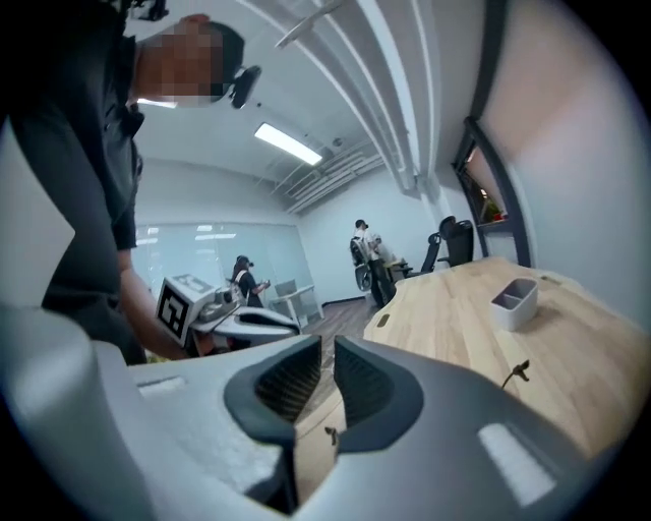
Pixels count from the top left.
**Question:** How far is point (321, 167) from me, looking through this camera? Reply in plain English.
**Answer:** That's 3.20 m.

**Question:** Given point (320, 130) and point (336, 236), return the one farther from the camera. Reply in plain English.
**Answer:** Point (336, 236) is farther.

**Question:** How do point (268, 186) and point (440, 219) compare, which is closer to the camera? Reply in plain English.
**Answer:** It looks like point (440, 219) is nearer.

